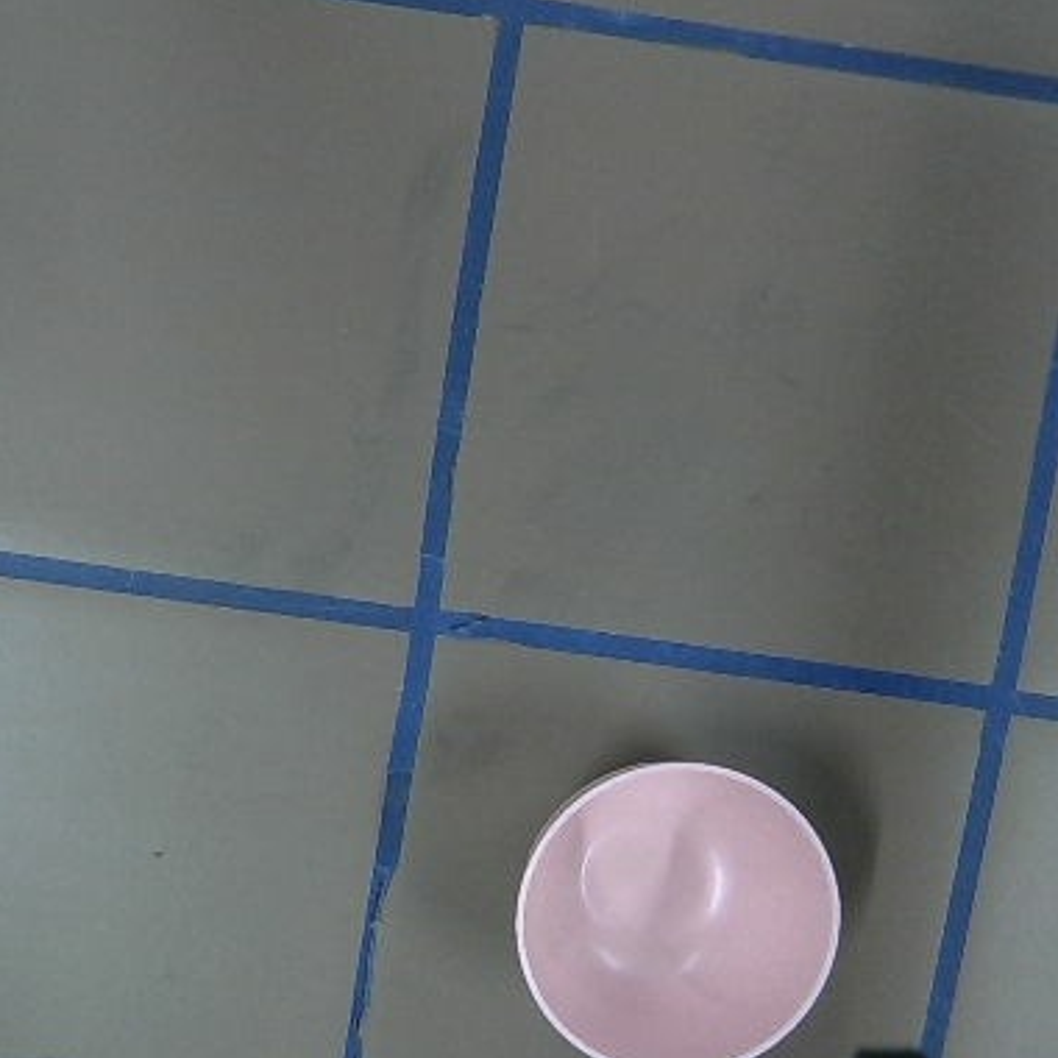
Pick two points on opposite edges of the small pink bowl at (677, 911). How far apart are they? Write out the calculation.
Actual size ≈ 11.8 cm
Edge pixels: (516, 920), (839, 920)
Size in pixels = 839 - 516 = 323 px
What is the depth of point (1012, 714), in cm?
52.3
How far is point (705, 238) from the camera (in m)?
0.499
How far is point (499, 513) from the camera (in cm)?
51.3
